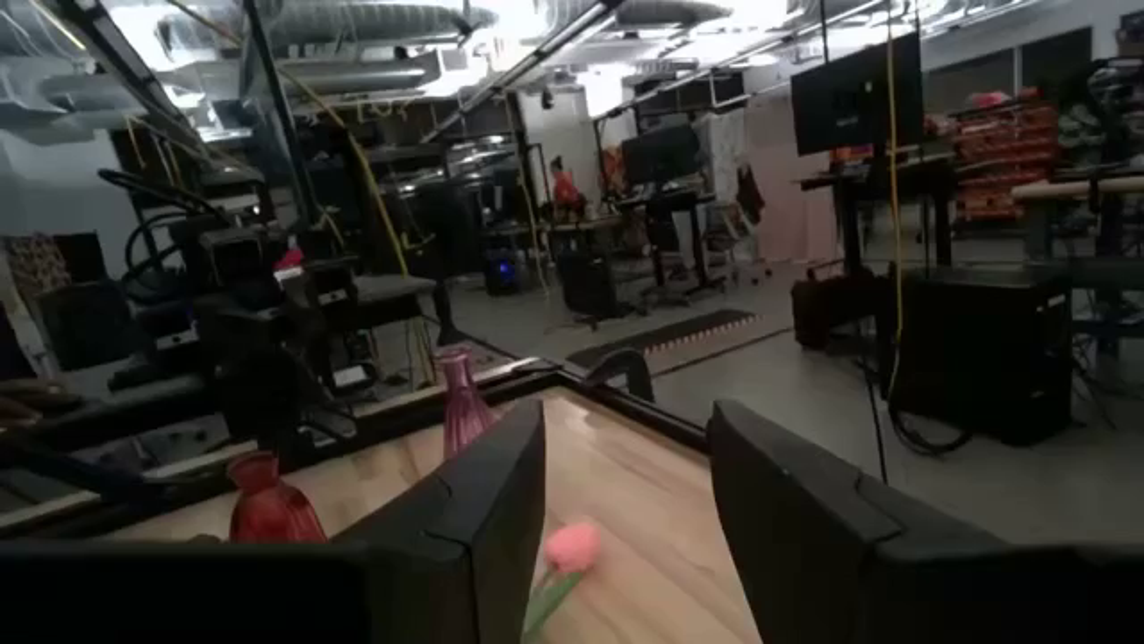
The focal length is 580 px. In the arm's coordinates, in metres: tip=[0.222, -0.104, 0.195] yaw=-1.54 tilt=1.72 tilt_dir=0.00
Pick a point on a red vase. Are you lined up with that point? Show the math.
Red vase: at (272, 517)
Spot straight below the gripper: below the picture
Error right in the picture ≈ -0.265 m
Error up in the picture ≈ 0.285 m
Picture right, in the arm's axes = (cos(yaw), sin(yaw)) = (cos(-1.54), sin(-1.54)) = (0.031, -1.000)
Picture up, in the arm's axes = (-sin(yaw), cos(yaw)) = (1.000, 0.031)
Move = error right · picture right + error up · picture up = -0.265 · (0.031, -1.000) + 0.285 · (1.000, 0.031) = (0.277, 0.274) m
Goal = tip + move = (0.222, -0.104) + (0.277, 0.274) = (0.499, 0.170) m
Distance to move = √(0.277² + 0.274²) = 0.390 m
Lined up (within 0.02 m)? 0.390 ≥ 0.02, so no
